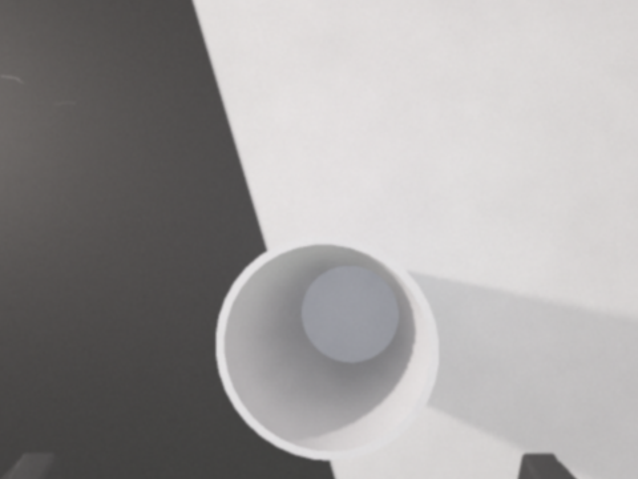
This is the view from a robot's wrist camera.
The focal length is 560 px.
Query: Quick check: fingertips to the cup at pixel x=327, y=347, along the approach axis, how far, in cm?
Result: 17.1 cm along the approach axis.
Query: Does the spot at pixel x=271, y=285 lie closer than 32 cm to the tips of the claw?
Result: yes
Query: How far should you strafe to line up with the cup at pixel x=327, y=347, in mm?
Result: It's 18 mm right.
